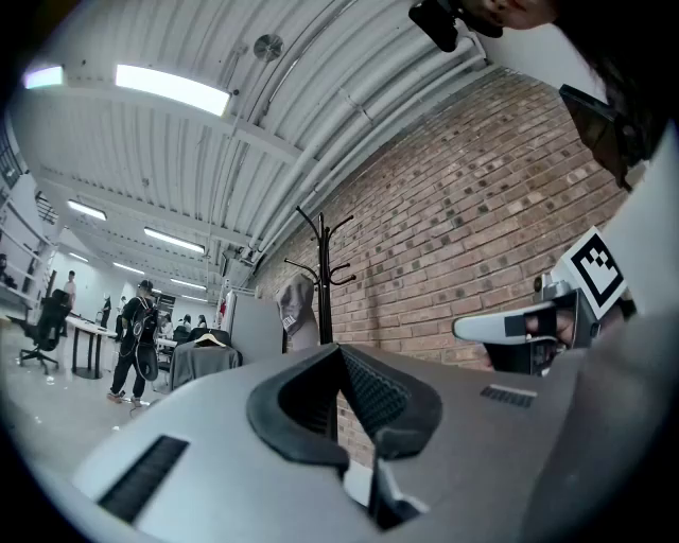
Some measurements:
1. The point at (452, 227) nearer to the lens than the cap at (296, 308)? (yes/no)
No
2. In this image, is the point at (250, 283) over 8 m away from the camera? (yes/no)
No
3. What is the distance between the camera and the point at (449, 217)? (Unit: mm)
659 mm
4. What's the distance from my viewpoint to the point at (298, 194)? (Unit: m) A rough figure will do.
1.64 m
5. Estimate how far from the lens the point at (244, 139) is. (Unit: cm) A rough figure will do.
114 cm
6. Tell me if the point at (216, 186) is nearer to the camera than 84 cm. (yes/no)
No
